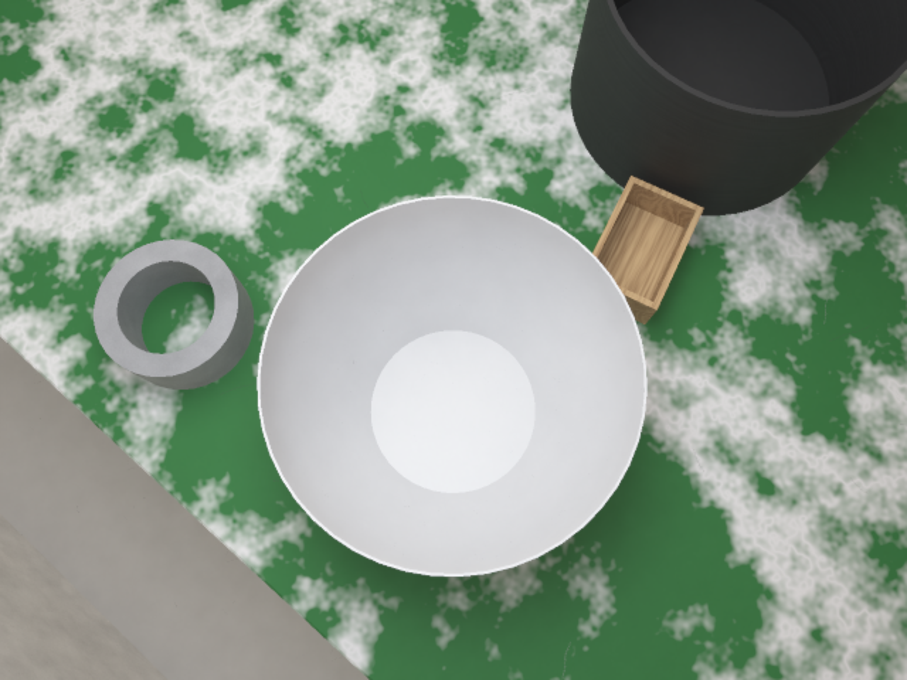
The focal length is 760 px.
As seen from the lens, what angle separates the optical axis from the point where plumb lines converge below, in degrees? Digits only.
15
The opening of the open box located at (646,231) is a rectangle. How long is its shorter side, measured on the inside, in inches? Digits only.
2.2
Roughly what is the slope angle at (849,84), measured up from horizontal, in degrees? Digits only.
90
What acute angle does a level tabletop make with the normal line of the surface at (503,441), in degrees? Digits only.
90
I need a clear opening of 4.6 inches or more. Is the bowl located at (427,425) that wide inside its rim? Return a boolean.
true
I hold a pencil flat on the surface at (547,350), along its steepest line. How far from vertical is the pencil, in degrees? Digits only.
35
